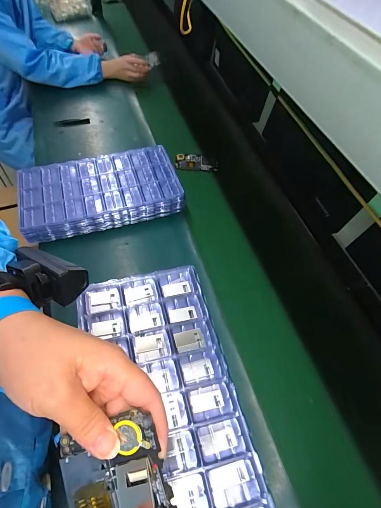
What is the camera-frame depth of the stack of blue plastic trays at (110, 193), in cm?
71.1
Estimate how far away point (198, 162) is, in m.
0.805
